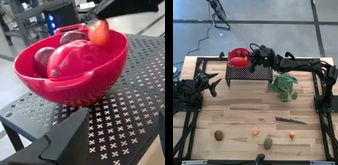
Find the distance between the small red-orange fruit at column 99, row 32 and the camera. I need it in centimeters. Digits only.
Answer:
30.4
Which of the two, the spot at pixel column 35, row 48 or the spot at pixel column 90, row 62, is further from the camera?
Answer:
spot at pixel column 35, row 48
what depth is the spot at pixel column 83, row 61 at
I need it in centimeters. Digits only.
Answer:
24.1
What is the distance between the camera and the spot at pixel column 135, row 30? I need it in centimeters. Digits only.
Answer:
352.0
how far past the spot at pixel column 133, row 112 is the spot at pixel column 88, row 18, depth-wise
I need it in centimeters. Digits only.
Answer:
439.0
